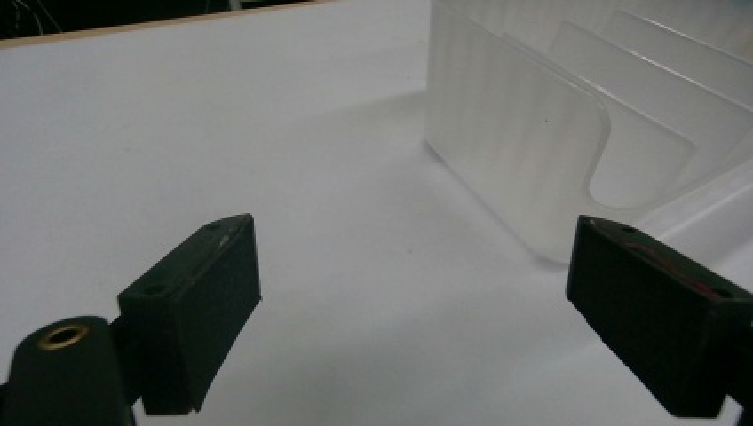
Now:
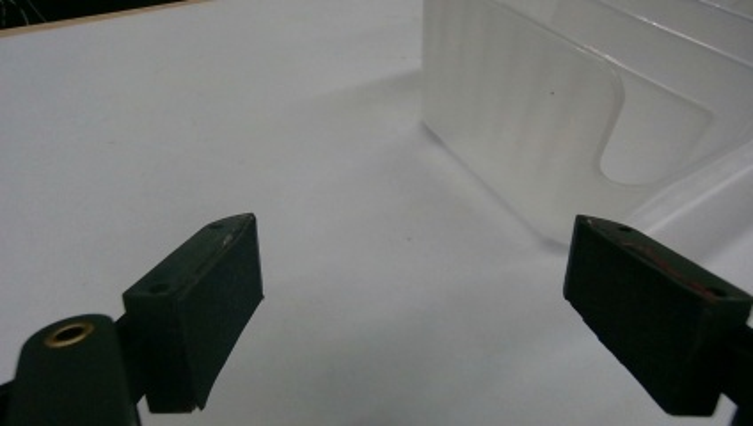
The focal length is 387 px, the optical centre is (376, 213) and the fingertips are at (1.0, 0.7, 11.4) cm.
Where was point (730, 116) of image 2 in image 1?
[713, 147]
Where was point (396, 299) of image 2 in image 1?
[396, 308]
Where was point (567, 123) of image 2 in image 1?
[560, 148]
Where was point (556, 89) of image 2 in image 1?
[550, 116]
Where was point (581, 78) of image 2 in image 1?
[573, 107]
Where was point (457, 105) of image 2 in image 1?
[458, 127]
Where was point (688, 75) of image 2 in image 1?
[673, 108]
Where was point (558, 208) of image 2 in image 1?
[550, 227]
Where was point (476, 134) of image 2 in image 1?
[476, 154]
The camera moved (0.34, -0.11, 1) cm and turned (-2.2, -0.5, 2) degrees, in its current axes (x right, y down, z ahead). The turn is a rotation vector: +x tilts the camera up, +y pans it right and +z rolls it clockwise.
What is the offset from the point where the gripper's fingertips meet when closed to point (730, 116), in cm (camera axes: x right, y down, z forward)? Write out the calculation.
Same point in image 1: (713, 147)
Lens distortion: small
With the camera's turn undone = (713, 147) rotated by (2.2, 0.5, -2) degrees = (719, 119)
Disparity in x = 719 - 730 = -11 px
Pixels from centre = 719 - 376 = 343 px
Depth = (focal length * move right - pixels from centre * move ahead) / disparity = (387 * 0.34 - 343 * 1) / (-11) = (131.58 - 343) / (-11) = -211.42 / (-11) = 19.2 cm
Right of the camera ~ 17.8 cm
Down from the camera ~ -4.9 cm
From the fingertips = (right, down, depth) - fingertips = (17.8, -4.9, 19.2) - (1.0, 0.7, 11.4) = (16.8, -5.6, 7.8) cm
Is that point where the fingertips would close? no
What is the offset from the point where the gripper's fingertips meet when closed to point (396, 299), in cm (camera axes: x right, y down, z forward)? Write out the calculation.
Same point in image 1: (396, 308)
Lens distortion: small
With the camera's turn undone = (396, 308) rotated by (2.2, 0.5, -2) degrees = (402, 292)
Disparity in y = 292 - 299 = -7 px, too small to triangulate
Depth ~ 16.7 cm
Right of the camera = (x - centre x) * depth / focal length = (396 - 376) * 16.7 / 387 = 0.9 cm
Down from the camera = (y - centre y) * depth / focal length = (299 - 213) * 16.7 / 387 = 3.7 cm
From the fingertips = (right, down, depth) - fingertips = (0.9, 3.7, 16.7) - (1.0, 0.7, 11.4) = (-0.1, 3.0, 5.3) cm
Is that point where the fingertips would close? no
